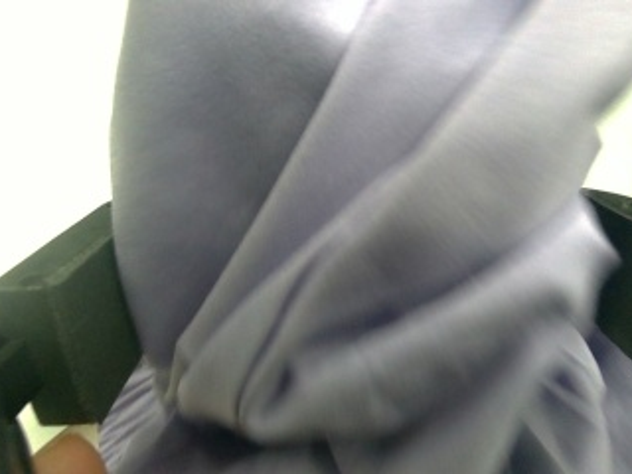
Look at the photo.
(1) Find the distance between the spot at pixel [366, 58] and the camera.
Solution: 7.0 cm.
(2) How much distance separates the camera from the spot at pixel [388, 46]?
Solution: I'd estimate 7.0 cm.
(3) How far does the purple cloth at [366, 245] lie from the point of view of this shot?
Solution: About 6.7 cm from the camera.
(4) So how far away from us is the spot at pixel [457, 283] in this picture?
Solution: Somewhere near 6.9 cm.
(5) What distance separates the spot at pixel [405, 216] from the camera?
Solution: Its depth is about 6.6 cm.
